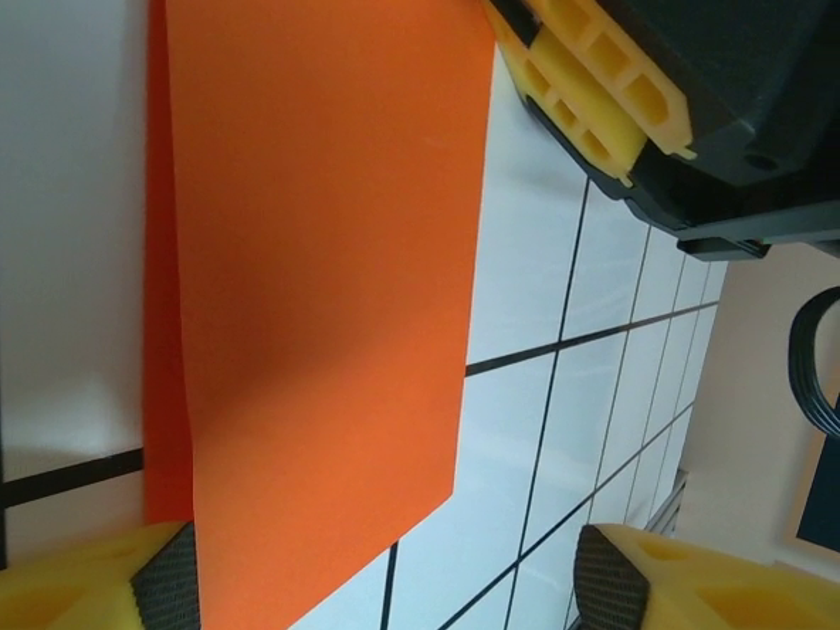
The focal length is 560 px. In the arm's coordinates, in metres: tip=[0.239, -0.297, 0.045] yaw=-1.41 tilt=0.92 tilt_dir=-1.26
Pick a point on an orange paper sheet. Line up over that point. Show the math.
Orange paper sheet: at (331, 119)
Spot straight below the gripper: (254, 476)
Offset right in the image ≈ 0.024 m
Offset up in the image ≈ 0.068 m
Image right, in the arm's axes = (cos(yaw), sin(yaw)) = (cos(-1.41), sin(-1.41)) = (0.160, -0.987)
Image up, in the arm's axes = (-sin(yaw), cos(yaw)) = (0.987, 0.160)
Move = offset right * image right + offset up * image up = 0.024 * (0.160, -0.987) + 0.068 * (0.987, 0.160) = (0.071, -0.013) m
Goal = tip + move = (0.239, -0.297) + (0.071, -0.013) = (0.310, -0.310) m
Length of the move = sqrt(0.071^2 + (-0.013)^2) = 0.072 m
Already lined up (within 0.02 m)? 0.072 >= 0.02, so no
